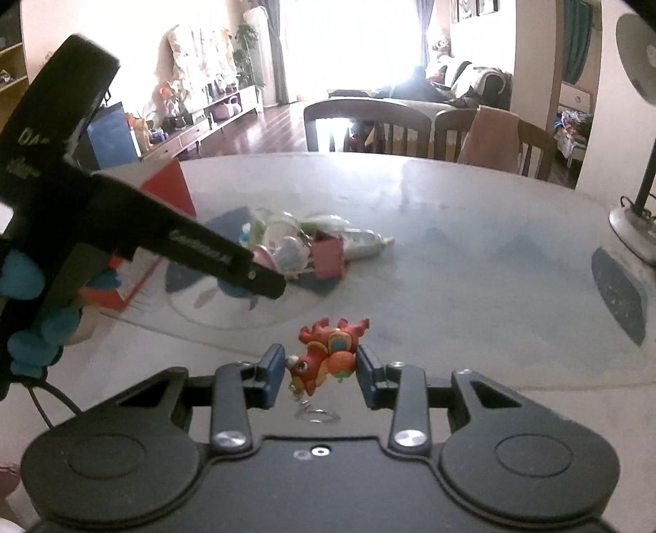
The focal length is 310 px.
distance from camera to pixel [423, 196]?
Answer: ~45.0 centimeters.
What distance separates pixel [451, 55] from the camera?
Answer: ~311.7 centimeters.
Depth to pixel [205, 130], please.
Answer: ~285.9 centimeters.
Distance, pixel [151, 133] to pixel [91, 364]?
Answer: ~283.1 centimeters.
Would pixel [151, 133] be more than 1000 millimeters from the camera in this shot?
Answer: Yes.
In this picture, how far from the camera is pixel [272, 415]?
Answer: ~23.0 centimeters.
